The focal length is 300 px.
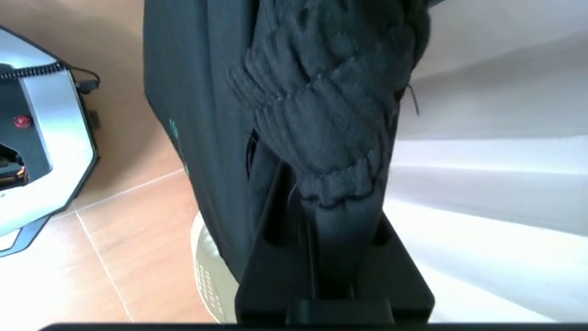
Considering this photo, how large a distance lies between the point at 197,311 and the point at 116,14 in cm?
113.9

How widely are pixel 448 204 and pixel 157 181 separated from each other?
95.3 centimetres

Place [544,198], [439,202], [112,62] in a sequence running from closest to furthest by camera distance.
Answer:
[544,198] < [439,202] < [112,62]

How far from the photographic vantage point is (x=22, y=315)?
95.3 cm

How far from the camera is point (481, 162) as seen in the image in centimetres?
56.2

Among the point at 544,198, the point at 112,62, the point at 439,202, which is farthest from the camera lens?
the point at 112,62

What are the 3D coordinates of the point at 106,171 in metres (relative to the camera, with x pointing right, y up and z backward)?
(-0.649, -0.021, -1.025)

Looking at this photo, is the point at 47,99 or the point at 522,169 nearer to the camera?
the point at 522,169

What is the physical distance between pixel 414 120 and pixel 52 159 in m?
0.903

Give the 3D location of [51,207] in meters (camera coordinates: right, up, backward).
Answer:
(-0.616, -0.108, -0.749)

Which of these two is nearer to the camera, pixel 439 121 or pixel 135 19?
pixel 439 121

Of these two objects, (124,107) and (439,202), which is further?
(124,107)

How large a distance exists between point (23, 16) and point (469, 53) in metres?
1.263

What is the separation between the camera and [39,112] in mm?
735

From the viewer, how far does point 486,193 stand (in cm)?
57.4

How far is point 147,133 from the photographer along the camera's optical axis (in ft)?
3.492

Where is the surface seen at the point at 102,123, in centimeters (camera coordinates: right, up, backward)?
(-65.3, 14.4, -101.1)

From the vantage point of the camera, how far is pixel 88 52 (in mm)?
988

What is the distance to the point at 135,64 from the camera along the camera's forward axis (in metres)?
1.035

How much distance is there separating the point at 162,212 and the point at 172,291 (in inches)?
12.46

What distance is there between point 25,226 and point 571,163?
1141 mm

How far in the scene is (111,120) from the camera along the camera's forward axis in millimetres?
1021

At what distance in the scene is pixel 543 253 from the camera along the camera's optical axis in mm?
502
